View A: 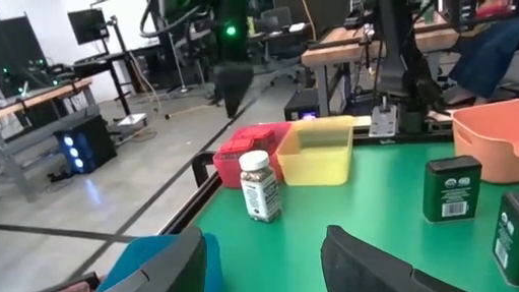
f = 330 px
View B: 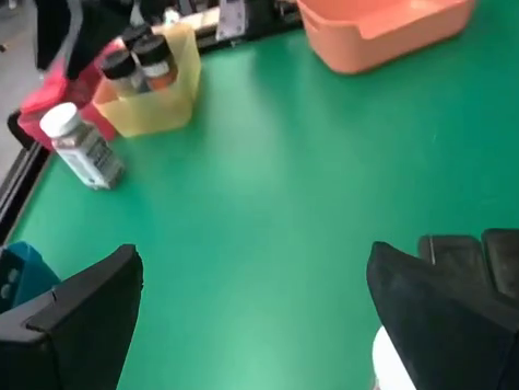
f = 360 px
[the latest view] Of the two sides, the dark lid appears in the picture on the left.
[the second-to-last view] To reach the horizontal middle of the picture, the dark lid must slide left.
